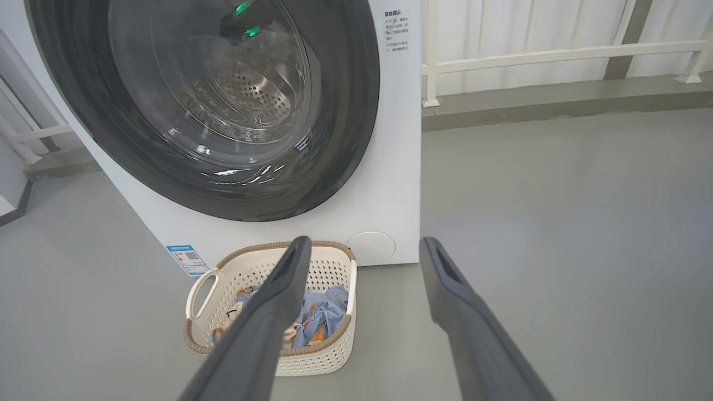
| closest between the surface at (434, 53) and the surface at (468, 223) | The surface at (468, 223) |
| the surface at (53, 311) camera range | 67.4 cm |
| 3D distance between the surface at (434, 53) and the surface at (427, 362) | 109.5 cm |
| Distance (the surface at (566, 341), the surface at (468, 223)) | 32.4 cm |
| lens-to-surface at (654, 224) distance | 61.5 cm |
